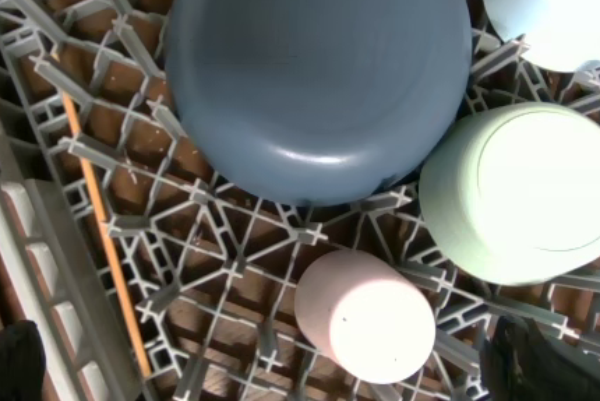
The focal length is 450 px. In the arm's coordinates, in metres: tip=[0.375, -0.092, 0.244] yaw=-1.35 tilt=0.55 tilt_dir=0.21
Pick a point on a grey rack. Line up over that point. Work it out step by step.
Grey rack: pixel (215, 245)
Spot straight below the gripper: (254, 277)
Gap right in the image ~ -0.029 m
Gap up in the image ~ 0.024 m
Image right, in the arm's axes = (cos(yaw), sin(yaw)) = (cos(-1.35), sin(-1.35)) = (0.219, -0.976)
Image up, in the arm's axes = (-sin(yaw), cos(yaw)) = (0.976, 0.219)
Move = gap right * image right + gap up * image up = -0.029 * (0.219, -0.976) + 0.024 * (0.976, 0.219) = (0.017, 0.034) m
Target = tip + move = (0.375, -0.092) + (0.017, 0.034) = (0.392, -0.058) m
Distance to move = sqrt(0.017**2 + 0.034**2) = 0.038 m
Lined up before the move (within 0.02 m)? 0.038 >= 0.02, so no
